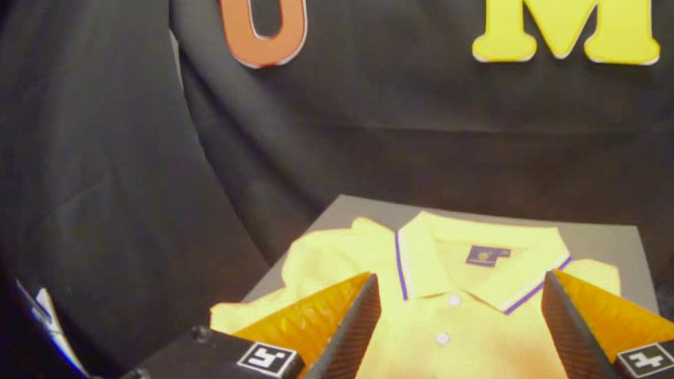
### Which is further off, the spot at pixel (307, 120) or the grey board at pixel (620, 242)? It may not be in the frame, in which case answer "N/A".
The spot at pixel (307, 120)

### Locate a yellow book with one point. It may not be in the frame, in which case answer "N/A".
N/A

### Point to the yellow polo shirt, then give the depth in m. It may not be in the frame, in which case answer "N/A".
(449, 349), 0.202 meters

